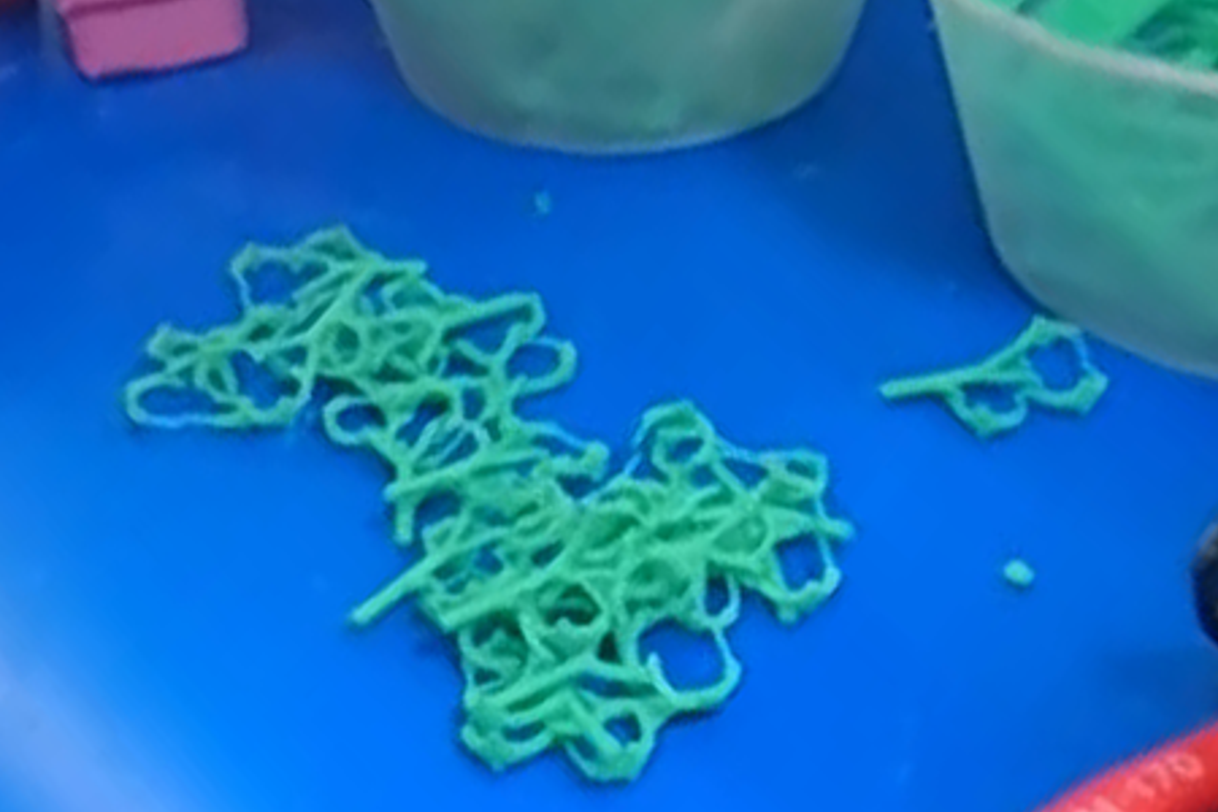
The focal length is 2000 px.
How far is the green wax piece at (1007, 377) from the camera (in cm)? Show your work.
Endpoints: (891, 402), (1070, 324)
Real size ≈ 3.8 cm
Size in the image = √((1070 - 891)² + (402 - 324)²) = 195 px
Distance from the camera = focal length · real size / size in the image = 2000 · 3.8 / 195 = 39.0 cm
